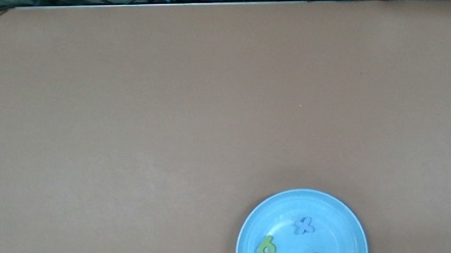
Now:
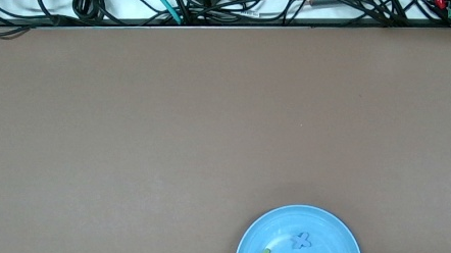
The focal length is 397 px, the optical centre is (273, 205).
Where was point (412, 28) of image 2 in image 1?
[414, 0]
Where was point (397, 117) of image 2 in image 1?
[400, 95]
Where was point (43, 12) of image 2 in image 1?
out of view
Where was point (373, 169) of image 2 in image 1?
[377, 150]
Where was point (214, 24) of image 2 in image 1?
[206, 1]
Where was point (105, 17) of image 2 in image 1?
out of view
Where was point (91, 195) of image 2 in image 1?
[83, 185]
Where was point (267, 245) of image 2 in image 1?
[269, 231]
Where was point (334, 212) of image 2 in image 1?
[337, 196]
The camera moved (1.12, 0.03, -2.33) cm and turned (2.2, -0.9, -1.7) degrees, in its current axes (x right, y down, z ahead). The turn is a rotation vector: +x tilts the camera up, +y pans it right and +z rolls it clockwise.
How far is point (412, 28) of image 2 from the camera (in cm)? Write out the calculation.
In image 1: (414, 0)
Lens distortion: small
Corrected for the turn = (414, 0) rotated by (-2.2, 0.9, 1.7) degrees = (424, 22)
Disparity in x = 424 - 412 = 12 px
Pixels from centre = 424 - 273 = 151 px
Depth = (focal length × move right - pixels from centre × move ahead) / disparity = (397 × 1.12 - 151 × (-2.33)) / 12 = (444.64 - (-351.83)) / 12 = 796.47 / 12 = 66.4 cm
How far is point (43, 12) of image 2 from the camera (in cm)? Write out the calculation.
In image 1: out of view, so can't triangulate
Depth ≈ 65.9 cm
